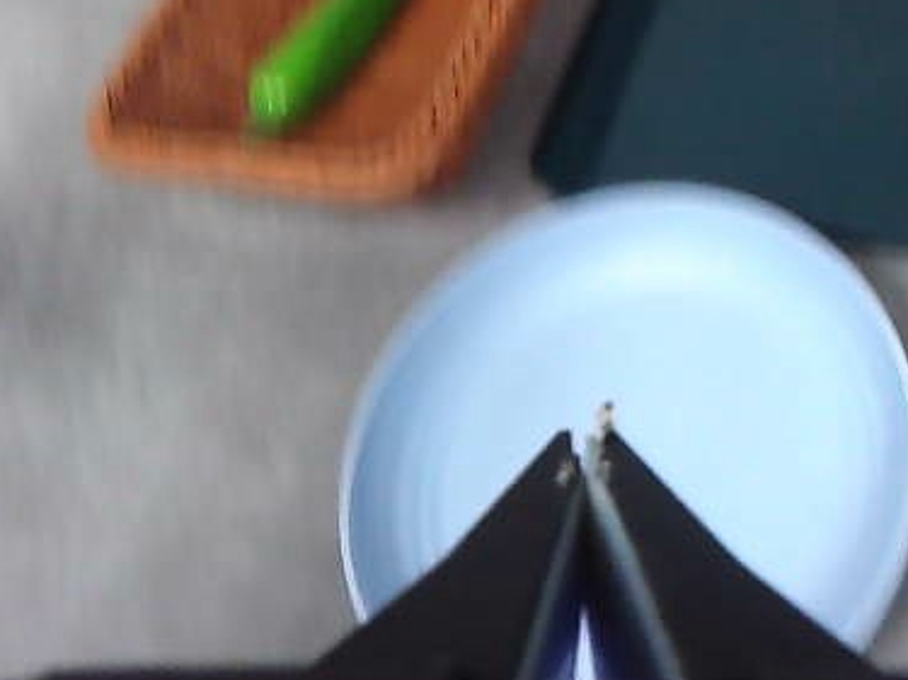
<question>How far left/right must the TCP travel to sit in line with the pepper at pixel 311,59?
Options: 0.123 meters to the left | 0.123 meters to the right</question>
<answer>0.123 meters to the left</answer>
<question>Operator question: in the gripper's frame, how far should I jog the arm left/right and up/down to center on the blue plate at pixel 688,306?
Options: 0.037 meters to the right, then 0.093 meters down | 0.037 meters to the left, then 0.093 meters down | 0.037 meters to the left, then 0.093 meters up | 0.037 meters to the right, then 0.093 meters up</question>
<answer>0.037 meters to the right, then 0.093 meters down</answer>
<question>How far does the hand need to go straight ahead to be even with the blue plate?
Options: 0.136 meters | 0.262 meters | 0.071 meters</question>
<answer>0.262 meters</answer>
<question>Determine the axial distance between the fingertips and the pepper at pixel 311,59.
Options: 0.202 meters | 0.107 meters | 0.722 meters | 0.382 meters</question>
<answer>0.382 meters</answer>
